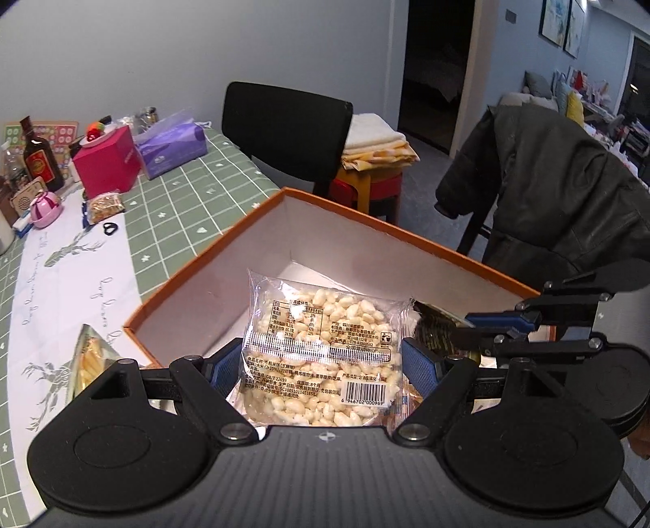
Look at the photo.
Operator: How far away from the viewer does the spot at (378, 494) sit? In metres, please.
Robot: 0.042 m
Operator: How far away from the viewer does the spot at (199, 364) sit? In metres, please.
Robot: 0.097 m
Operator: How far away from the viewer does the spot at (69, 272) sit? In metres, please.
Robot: 0.376 m
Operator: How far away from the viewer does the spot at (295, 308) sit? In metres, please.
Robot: 0.142 m
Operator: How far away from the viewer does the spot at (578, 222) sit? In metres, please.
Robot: 0.411 m
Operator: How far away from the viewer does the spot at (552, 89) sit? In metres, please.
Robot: 2.065 m
